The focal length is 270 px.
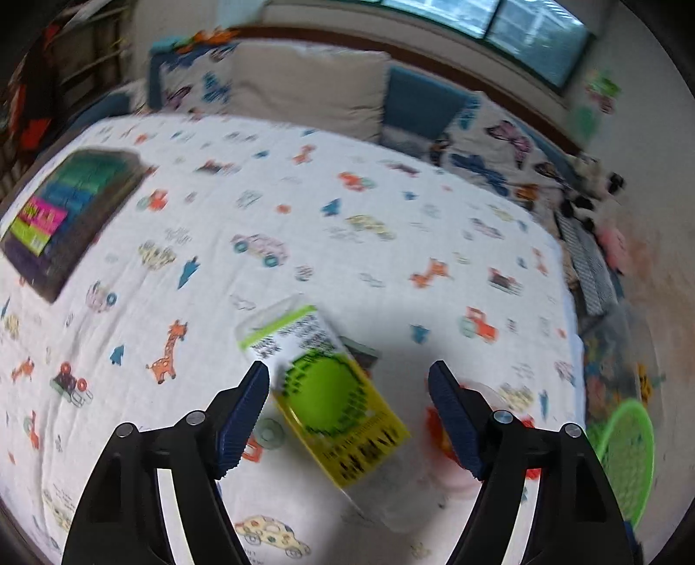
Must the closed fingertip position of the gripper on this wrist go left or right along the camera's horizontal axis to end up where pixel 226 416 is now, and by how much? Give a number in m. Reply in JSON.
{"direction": "left", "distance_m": 0.038}

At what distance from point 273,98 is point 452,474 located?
1072 millimetres

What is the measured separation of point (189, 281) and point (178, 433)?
170 millimetres

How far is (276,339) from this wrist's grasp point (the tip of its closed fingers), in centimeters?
4.3

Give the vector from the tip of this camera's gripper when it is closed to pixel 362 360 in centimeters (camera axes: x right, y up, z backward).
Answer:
(1.3, -1.4, -6.8)

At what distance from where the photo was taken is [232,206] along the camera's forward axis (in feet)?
0.813

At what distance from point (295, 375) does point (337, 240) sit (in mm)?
150

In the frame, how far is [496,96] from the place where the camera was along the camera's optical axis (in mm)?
877

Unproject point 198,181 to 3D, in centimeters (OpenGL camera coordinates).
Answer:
(-17.3, 13.3, -25.8)

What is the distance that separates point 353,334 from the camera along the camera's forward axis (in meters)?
0.208

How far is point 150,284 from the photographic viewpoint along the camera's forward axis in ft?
0.622

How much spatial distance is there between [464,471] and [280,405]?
157mm

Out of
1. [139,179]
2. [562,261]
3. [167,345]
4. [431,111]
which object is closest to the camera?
[167,345]

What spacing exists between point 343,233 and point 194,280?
0.146m

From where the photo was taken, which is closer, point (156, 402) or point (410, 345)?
point (156, 402)

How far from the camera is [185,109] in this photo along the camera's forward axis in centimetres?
75.1

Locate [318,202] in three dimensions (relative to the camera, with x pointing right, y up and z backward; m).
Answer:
(-0.030, 0.100, -0.274)

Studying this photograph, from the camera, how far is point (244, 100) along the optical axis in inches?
29.08

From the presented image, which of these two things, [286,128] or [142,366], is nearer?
[142,366]

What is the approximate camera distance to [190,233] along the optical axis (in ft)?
0.729

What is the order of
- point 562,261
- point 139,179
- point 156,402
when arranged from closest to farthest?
1. point 156,402
2. point 139,179
3. point 562,261

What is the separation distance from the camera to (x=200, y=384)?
16.2 centimetres

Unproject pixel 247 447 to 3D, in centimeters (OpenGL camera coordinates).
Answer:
(-6.6, -10.1, -14.9)

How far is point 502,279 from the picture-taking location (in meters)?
0.281

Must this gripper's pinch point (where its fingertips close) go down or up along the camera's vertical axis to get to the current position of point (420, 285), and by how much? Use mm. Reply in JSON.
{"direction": "up", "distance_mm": 45}

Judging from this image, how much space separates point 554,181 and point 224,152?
1185mm

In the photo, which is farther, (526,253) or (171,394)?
(526,253)
